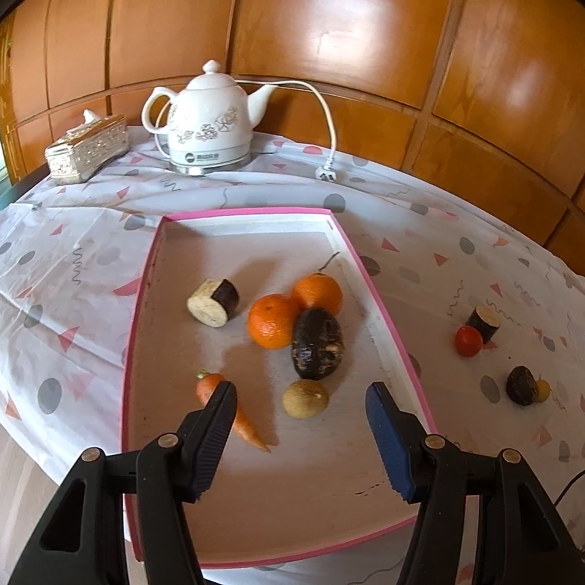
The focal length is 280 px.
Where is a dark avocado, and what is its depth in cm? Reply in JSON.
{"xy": [317, 343], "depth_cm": 17.1}
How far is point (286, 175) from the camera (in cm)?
35.0
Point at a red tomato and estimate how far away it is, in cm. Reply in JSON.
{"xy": [468, 340], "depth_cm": 22.5}
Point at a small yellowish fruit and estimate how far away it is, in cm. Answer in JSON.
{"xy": [305, 398], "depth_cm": 15.9}
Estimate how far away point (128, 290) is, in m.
0.221
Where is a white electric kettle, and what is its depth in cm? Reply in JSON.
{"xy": [208, 126], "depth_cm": 32.5}
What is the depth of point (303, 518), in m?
0.132
